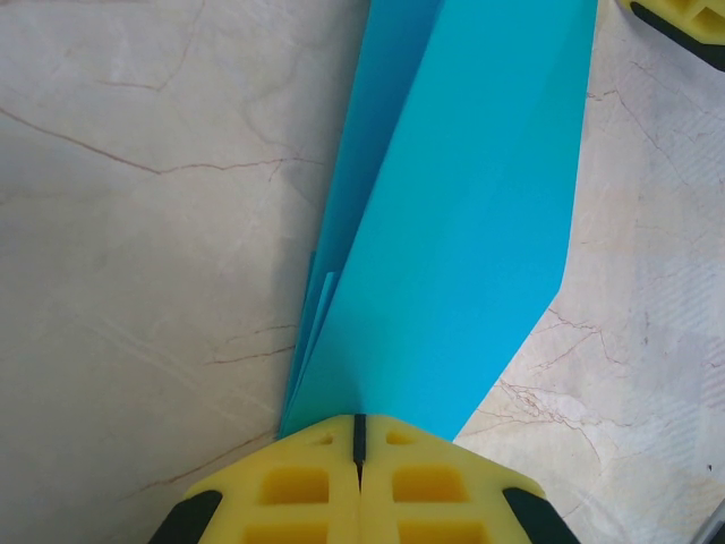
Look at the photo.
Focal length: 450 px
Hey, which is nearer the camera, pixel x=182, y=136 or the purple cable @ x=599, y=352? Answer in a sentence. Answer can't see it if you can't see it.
can't see it
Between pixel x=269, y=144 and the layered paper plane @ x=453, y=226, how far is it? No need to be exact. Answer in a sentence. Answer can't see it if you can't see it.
It's about 48 millimeters.
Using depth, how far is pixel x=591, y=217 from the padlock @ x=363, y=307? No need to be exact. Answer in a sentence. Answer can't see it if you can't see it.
can't see it
